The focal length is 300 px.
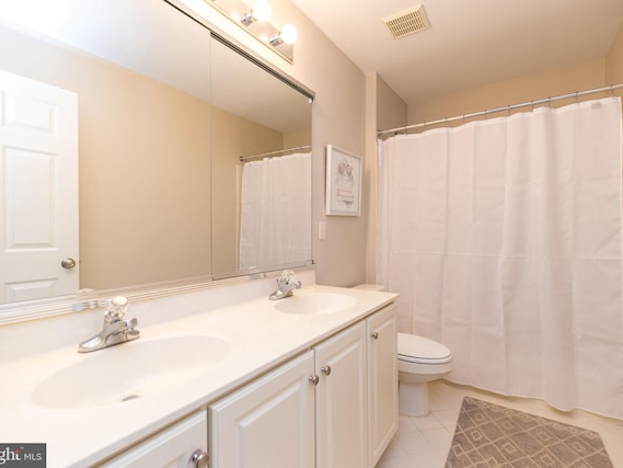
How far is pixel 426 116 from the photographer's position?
285 cm

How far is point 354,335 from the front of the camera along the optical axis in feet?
3.74

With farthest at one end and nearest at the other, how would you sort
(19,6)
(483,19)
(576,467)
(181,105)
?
1. (483,19)
2. (576,467)
3. (181,105)
4. (19,6)

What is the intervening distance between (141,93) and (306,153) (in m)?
0.91

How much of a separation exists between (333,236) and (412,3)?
1.40m

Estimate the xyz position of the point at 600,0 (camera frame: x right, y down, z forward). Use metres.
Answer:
(1.55, -1.25, 1.55)

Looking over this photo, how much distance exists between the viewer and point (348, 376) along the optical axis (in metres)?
1.10

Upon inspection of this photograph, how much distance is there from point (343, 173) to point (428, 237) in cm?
78

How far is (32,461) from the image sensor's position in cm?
44

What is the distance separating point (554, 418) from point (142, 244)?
2404mm

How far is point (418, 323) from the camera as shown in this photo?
2.18m

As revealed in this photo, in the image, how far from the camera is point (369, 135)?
2.33 meters

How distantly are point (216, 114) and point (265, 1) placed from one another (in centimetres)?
60

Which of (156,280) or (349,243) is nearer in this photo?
(156,280)

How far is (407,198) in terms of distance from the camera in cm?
223

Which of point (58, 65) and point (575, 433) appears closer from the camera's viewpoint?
point (58, 65)

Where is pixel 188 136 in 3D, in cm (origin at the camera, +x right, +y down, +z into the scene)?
(-48, -38, 119)

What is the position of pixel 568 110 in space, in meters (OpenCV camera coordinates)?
(1.50, -0.72, 1.69)

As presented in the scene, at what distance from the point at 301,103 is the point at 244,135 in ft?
1.61

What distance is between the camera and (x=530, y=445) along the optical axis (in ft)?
5.04

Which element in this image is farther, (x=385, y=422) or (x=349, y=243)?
(x=349, y=243)

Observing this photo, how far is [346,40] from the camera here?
1932mm

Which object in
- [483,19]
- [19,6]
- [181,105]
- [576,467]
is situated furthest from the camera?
[483,19]
